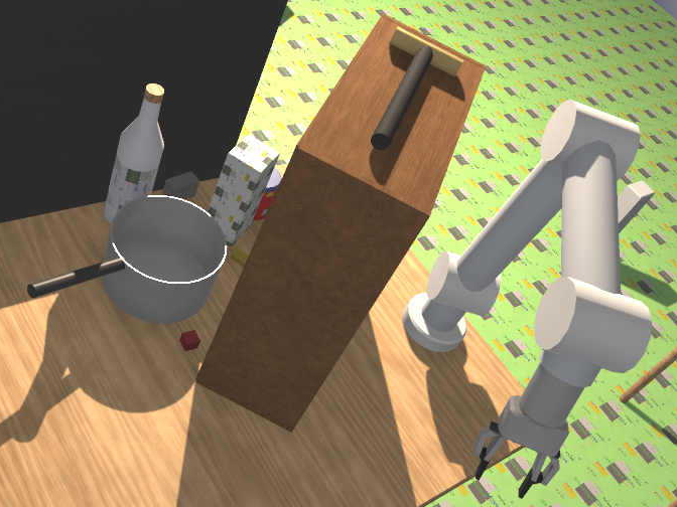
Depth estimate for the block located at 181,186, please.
approximately 5.0 ft
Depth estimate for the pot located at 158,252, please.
approximately 4.8 ft
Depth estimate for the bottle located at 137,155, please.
approximately 4.4 ft
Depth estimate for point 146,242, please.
approximately 4.8 ft
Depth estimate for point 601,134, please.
approximately 3.8 ft
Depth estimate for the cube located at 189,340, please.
approximately 4.4 ft
